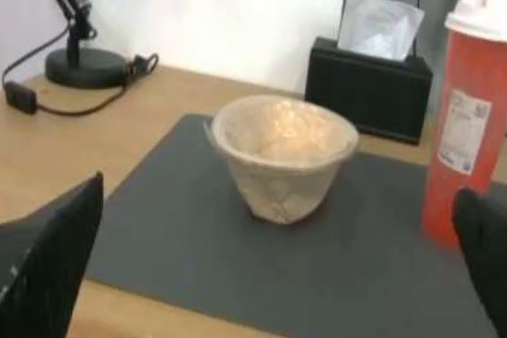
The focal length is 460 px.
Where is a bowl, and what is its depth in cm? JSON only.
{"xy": [284, 147], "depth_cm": 56.5}
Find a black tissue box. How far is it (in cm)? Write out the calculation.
Location: (378, 93)
Edges: (307, 79), (426, 102)
Size in pixels = √((426 − 307)² + (102 − 79)²) = 121 px
Physical size ≈ 19.5 cm
Depth = focal length × physical size ÷ size in pixels = 460 × 19.5 ÷ 121 = 74.1 cm
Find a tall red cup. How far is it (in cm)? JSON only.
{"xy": [493, 39], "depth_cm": 40.7}
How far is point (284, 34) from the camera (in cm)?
91.1
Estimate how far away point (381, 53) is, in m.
0.779
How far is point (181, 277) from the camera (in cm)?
38.9
